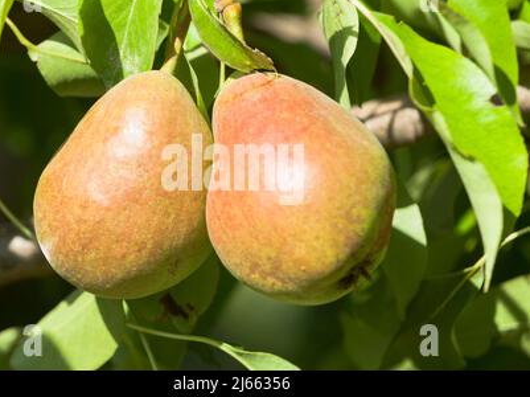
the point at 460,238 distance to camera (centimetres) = 77.8
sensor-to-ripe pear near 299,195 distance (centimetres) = 55.5
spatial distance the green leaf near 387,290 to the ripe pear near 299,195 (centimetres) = 22.9
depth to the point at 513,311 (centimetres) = 75.0
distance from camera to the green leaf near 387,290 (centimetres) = 77.4
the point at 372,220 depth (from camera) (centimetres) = 56.5
